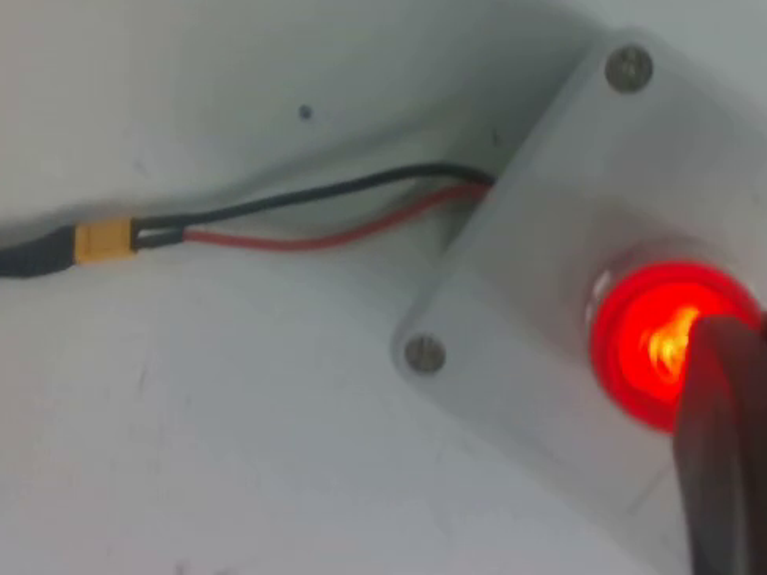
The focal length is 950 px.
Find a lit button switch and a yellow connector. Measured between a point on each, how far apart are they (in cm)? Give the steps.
Lit button switch: at (643, 341), depth ≈ 14.7 cm
Yellow connector: at (102, 244), depth ≈ 24.9 cm
Gap across the image ≈ 11.4 cm
Depth gap = 24.9 - 14.7 = 10.2 cm
Straight-line distance = √(gap across the image² + depth gap²) = √(11.4² + 10.2²) = 15.3 cm
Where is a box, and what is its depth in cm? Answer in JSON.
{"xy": [552, 214], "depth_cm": 16.3}
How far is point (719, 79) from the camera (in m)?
0.218
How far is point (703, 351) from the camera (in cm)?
10.5
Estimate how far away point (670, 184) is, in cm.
15.9
